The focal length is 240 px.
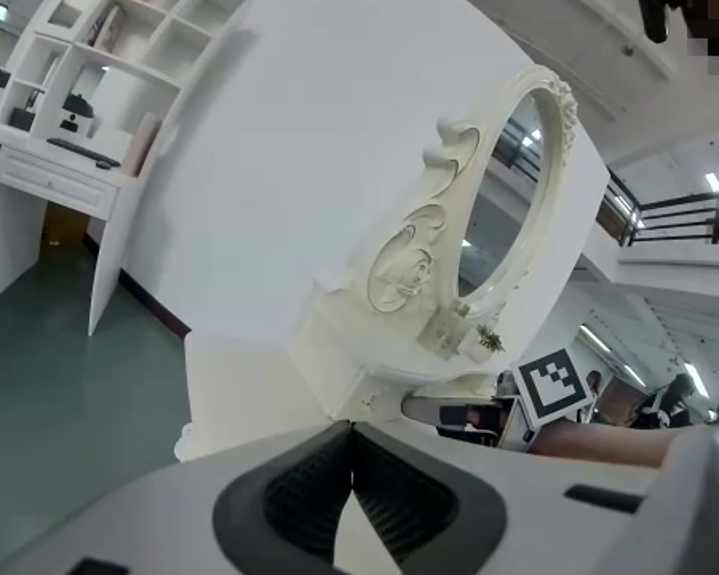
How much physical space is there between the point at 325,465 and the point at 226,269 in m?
1.266

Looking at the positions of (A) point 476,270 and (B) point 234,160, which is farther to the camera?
(A) point 476,270

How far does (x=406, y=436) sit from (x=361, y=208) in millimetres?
1106

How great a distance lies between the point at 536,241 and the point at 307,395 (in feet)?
2.612

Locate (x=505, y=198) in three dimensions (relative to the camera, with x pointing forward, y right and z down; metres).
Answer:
(2.897, 1.946, -1.198)

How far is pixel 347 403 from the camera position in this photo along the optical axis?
241mm

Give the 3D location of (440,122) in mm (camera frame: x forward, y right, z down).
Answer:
(308, 118, -240)

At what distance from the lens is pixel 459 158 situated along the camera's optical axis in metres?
0.317

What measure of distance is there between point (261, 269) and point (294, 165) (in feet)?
1.760

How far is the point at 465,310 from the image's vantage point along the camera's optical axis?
377mm

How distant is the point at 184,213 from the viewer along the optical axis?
1107 millimetres

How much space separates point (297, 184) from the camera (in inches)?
43.11

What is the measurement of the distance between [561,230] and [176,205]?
185.3 centimetres

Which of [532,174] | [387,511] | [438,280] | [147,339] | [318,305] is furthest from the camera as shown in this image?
[532,174]

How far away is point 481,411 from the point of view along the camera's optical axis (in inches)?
8.13

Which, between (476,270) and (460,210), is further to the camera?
(476,270)

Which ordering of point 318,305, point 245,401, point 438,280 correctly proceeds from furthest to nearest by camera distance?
1. point 438,280
2. point 318,305
3. point 245,401

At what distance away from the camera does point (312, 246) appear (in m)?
1.122

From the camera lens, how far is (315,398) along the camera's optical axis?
0.851ft

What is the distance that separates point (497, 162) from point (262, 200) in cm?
314.1

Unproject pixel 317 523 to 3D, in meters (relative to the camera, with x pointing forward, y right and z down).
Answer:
(0.066, -0.015, 0.089)

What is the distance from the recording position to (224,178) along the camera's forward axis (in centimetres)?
108.9

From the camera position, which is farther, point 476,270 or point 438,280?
point 476,270
